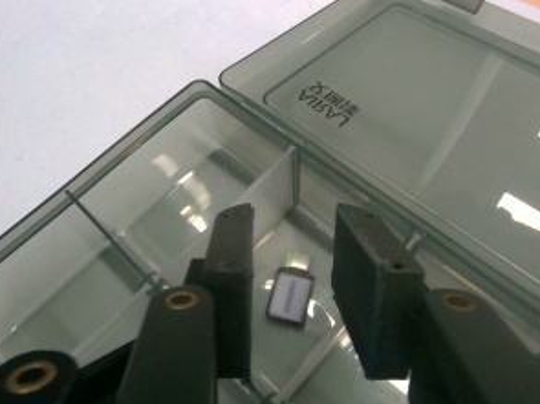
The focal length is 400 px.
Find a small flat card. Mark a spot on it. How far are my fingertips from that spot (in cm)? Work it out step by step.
Where the fingertips would meet: pixel (288, 242), depth: about 11.2 cm
Small flat card: pixel (291, 298), depth: about 14.5 cm
Forward = object depth - fingertip depth = 14.5 - 11.2 = 3.3 cm
Right of the fingertips: about 0.4 cm
Down from the fingertips: about 2.3 cm
Total distance = sqrt(forward^2 + right^2 + down^2) = sqrt(3.3^2 + 0.4^2 + 2.3^2) = 4.0 cm
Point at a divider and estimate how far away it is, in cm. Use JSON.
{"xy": [273, 192], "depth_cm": 14.3}
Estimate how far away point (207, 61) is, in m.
0.21
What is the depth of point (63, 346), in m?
0.15
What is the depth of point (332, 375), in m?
0.14
